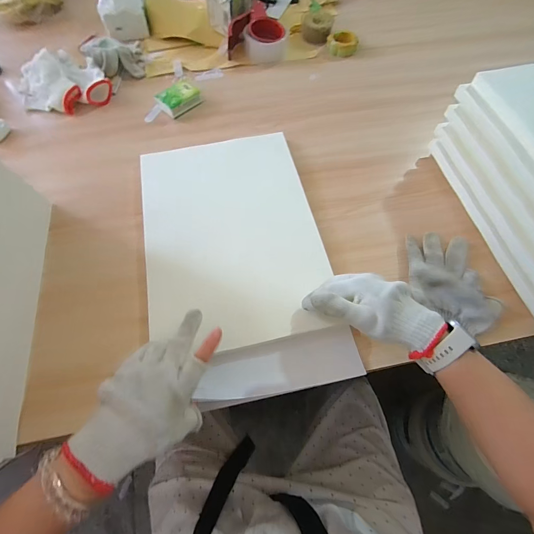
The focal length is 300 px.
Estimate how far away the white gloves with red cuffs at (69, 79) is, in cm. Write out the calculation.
Opposite edges: (18, 84), (112, 84)
Physical span ~ 19.3 cm
Apparent span = 112 - 18 = 94 px
Distance from the camera = focal length * physical span / apparent span = 300 * 19.3 / 94 = 61.6 cm
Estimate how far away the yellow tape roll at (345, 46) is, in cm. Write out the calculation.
Opposite edges: (327, 44), (358, 44)
Physical span ~ 7.3 cm
Apparent span = 358 - 327 = 31 px
Distance from the camera = focal length * physical span / apparent span = 300 * 7.3 / 31 = 70.6 cm
